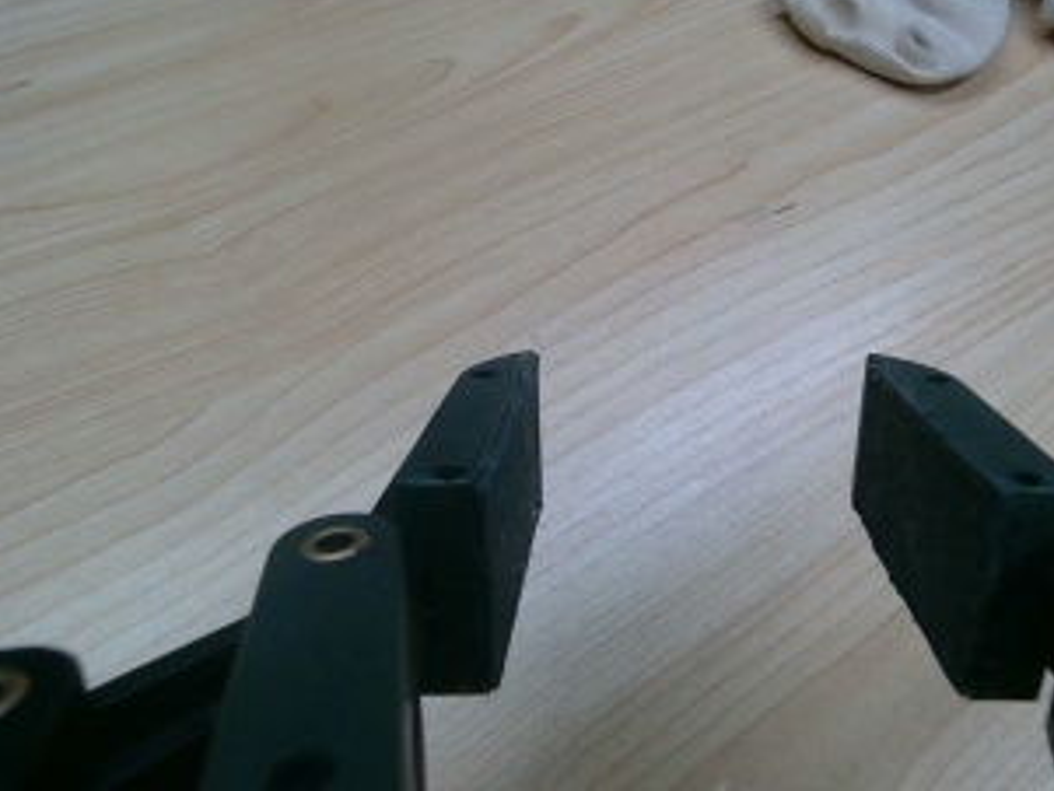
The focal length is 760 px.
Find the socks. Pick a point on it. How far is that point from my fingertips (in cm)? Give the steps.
Where the fingertips would meet: pixel (692, 422), depth ≈ 11.4 cm
Socks: pixel (901, 12), depth ≈ 25.3 cm
Ahead = object depth - fingertip depth = 25.3 - 11.4 = 13.9 cm
Right of the fingertips ≈ 8.2 cm
Down from the fingertips ≈ -12.8 cm
Distance = √(ahead² + right² + down²) = √(13.9² + 8.2² + (-12.8)²) = 20.6 cm
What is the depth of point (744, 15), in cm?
27.0
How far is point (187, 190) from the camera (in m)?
0.210
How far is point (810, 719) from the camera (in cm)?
13.6
